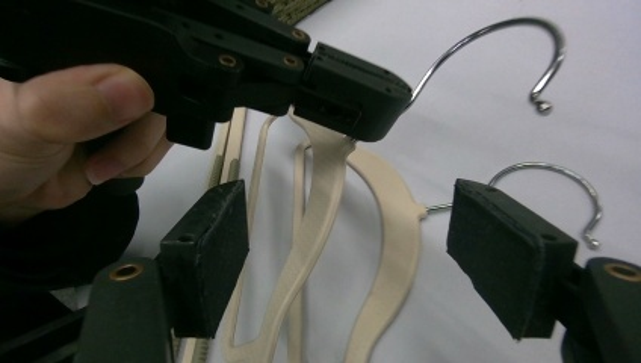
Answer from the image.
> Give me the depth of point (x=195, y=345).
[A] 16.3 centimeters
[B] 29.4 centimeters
[A]
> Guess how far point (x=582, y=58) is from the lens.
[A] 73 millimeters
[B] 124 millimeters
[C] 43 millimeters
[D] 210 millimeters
[D]
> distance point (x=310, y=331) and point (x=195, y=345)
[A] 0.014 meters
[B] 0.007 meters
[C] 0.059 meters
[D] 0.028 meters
[C]
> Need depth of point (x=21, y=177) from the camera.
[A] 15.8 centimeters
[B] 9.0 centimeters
[B]
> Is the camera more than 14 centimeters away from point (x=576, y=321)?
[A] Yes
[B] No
[B]
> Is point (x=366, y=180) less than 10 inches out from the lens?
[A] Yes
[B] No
[A]
